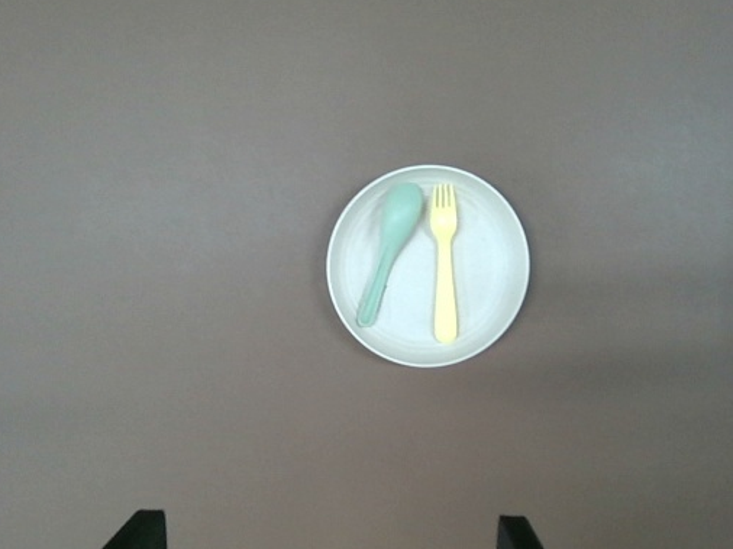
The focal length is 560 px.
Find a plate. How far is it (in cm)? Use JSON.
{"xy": [494, 271], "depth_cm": 57.3}
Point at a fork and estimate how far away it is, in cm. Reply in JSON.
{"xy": [446, 264], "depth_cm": 56.9}
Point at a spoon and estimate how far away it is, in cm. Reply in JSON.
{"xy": [386, 255], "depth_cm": 57.0}
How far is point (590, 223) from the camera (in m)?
0.561
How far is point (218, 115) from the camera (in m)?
0.562
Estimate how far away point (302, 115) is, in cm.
55.8
